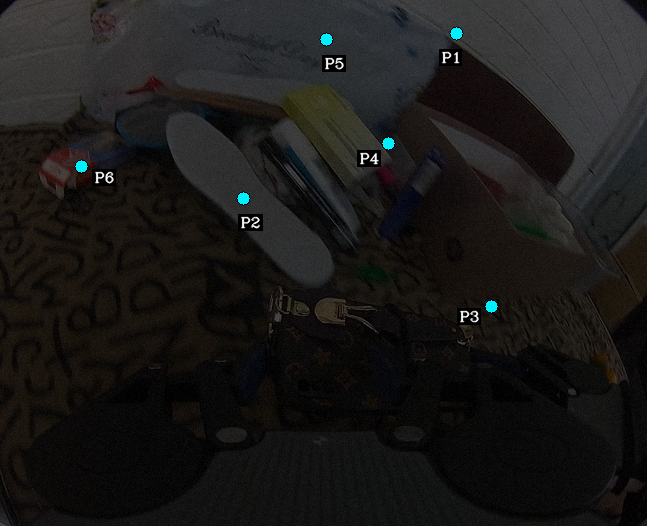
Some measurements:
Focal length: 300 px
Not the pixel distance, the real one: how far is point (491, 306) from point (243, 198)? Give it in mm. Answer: 316
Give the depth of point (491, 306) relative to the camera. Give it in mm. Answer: 337
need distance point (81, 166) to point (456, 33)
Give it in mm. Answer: 526
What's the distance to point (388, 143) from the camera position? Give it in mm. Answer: 425
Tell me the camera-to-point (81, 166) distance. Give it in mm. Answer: 202
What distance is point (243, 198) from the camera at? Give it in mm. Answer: 241
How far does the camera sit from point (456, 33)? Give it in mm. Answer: 316
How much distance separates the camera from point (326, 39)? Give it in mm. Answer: 293
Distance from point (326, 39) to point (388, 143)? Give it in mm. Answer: 189
